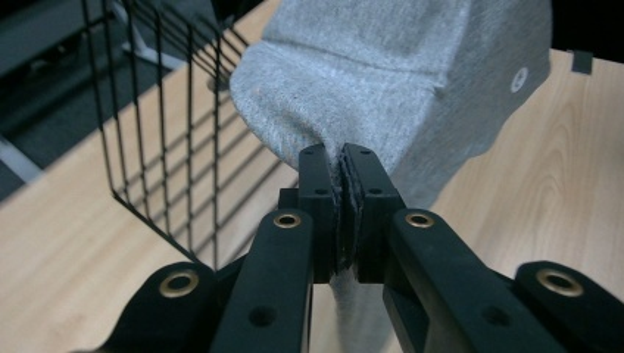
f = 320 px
1. Which is closer to where the photo was taken from, the spot at pixel (228, 156) or the grey fabric at (383, 88)?
the grey fabric at (383, 88)
2. Give me the range from the camera to the spot at pixel (52, 37). Give it in cm.
about 134.1 centimetres
3. Depth estimate for the spot at pixel (380, 269), please. Give it in cm.
about 8.9 centimetres
